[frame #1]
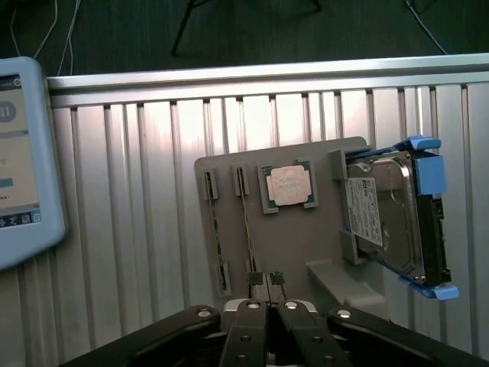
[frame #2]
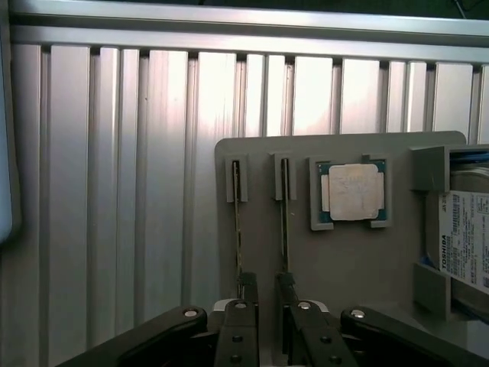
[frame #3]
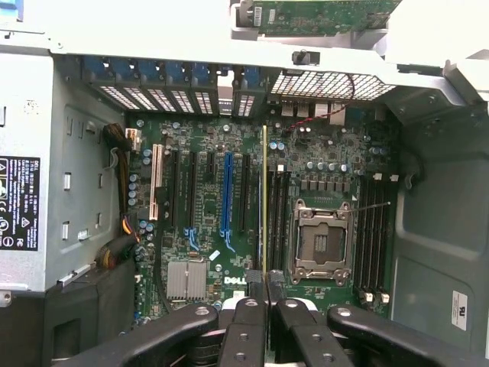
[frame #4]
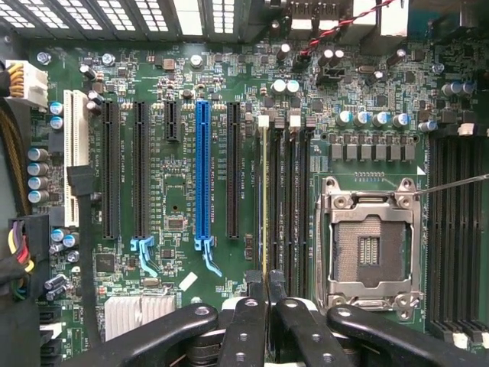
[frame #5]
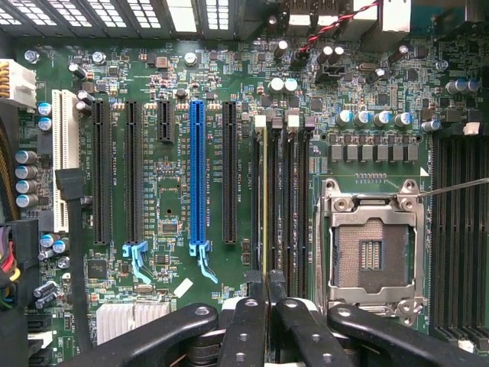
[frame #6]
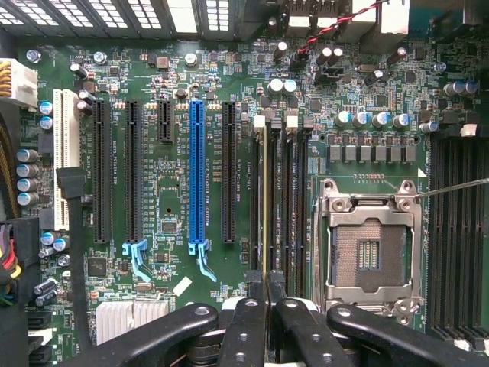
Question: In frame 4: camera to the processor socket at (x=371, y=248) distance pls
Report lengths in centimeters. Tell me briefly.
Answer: The processor socket at (x=371, y=248) sits about 21.1 cm away.

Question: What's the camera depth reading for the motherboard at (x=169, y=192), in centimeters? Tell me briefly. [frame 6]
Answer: It's 19.9 cm away.

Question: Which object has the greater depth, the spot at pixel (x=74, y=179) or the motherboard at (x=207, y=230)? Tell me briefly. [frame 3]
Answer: Looks like the motherboard at (x=207, y=230).

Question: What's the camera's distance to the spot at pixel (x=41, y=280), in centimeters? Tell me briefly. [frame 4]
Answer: 19.2 cm.

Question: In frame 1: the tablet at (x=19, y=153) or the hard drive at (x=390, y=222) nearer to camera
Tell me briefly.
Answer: It looks like the hard drive is nearer.

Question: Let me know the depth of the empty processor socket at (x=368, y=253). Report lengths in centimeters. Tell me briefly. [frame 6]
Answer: Looks like 20.4 cm.

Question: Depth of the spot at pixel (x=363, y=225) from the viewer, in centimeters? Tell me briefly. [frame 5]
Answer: Depth: 20.1 cm.

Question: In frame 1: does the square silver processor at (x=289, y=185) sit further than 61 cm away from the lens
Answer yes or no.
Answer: no

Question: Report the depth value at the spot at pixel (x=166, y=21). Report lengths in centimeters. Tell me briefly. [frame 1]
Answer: 117.7 cm or so.

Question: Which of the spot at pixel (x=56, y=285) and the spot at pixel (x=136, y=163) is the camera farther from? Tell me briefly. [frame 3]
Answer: The spot at pixel (x=136, y=163) sits farther back.

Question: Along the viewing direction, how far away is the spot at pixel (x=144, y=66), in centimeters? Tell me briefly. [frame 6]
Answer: Approximately 19.6 cm.

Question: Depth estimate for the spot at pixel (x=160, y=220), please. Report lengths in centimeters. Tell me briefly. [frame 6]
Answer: The camera is 19.9 cm from the spot at pixel (x=160, y=220).

